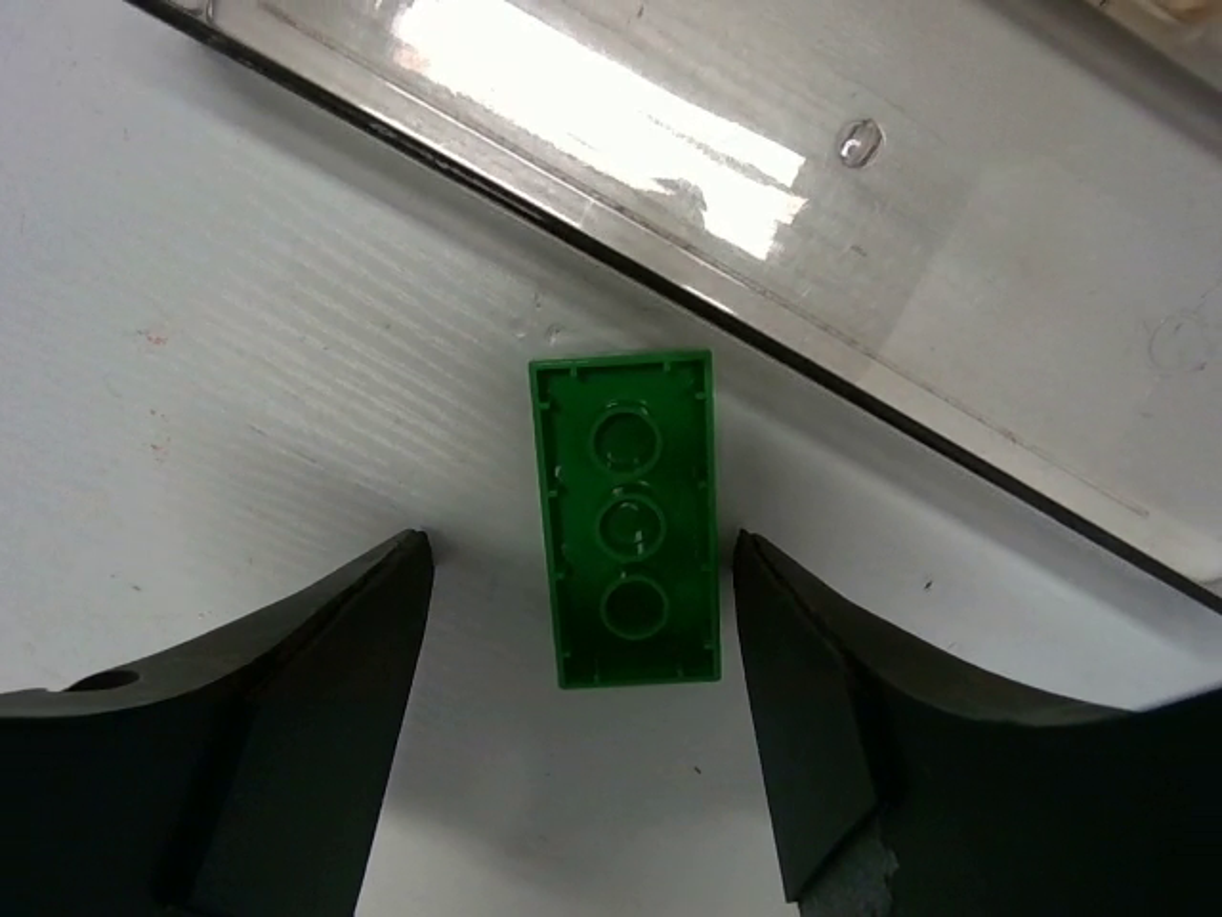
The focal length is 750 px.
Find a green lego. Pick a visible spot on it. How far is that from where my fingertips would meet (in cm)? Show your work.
Where the fingertips would meet: at (579, 553), depth ≈ 14.9 cm
Green lego: at (621, 421), depth ≈ 13.6 cm
Forward = object depth − fingertip depth = 13.6 − 14.9 = -1.3 cm
Right of the fingertips ≈ 0.8 cm
Down from the fingertips ≈ -2.5 cm
Distance = √(forward² + right² + down²) = √((-1.3)² + 0.8² + (-2.5)²) = 2.9 cm
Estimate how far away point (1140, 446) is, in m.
0.145
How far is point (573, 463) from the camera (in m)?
0.138
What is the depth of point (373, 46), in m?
0.127
